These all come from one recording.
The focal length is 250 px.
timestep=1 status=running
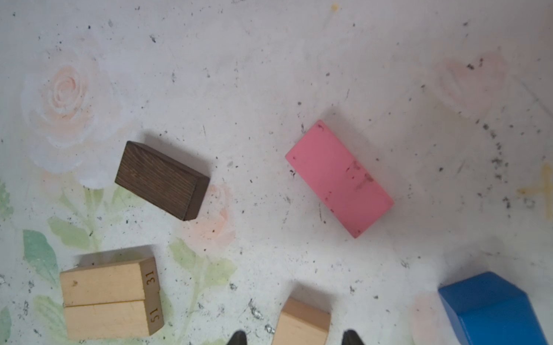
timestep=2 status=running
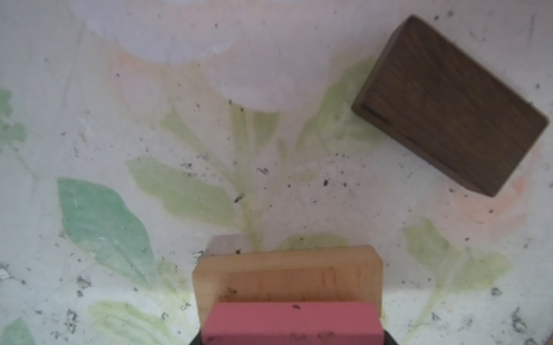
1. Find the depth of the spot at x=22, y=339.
Looks like 4.8 in.
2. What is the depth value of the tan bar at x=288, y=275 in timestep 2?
3.7 in or so.
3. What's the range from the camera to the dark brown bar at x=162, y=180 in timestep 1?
It's 6.7 in away.
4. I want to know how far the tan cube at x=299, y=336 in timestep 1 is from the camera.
The camera is 5.3 in from the tan cube at x=299, y=336 in timestep 1.
